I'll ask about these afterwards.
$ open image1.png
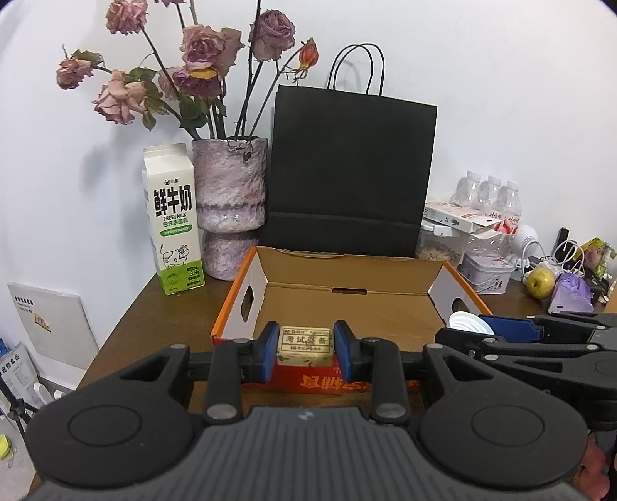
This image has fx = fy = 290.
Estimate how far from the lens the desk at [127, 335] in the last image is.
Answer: 32.9 centimetres
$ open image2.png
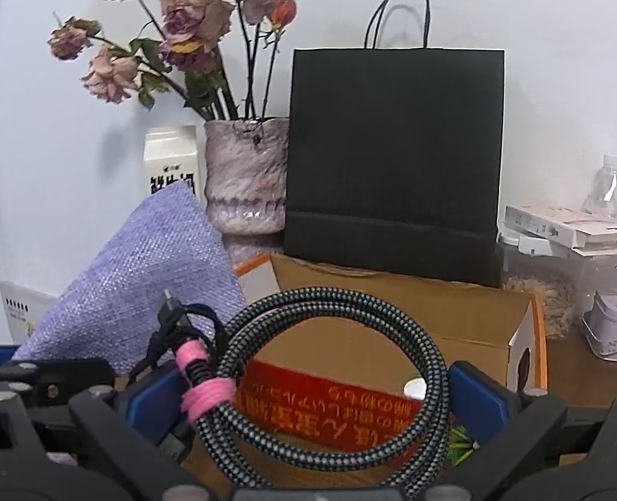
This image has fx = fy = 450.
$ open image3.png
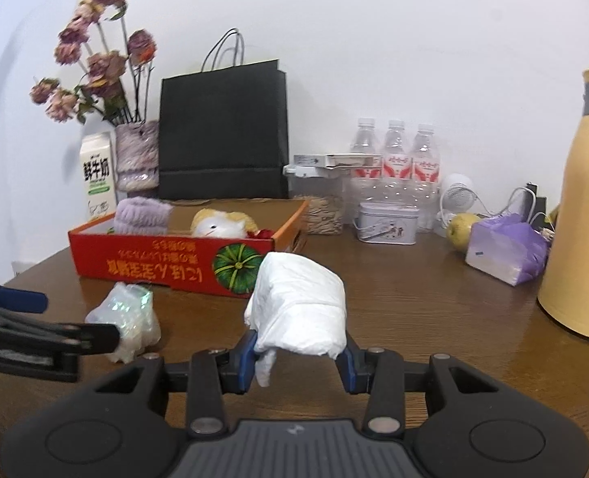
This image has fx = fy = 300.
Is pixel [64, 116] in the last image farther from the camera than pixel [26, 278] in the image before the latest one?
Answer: no
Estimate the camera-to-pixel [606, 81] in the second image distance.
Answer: 45.2 centimetres
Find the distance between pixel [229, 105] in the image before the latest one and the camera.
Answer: 53.6 centimetres
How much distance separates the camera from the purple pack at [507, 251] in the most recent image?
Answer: 34.7 centimetres
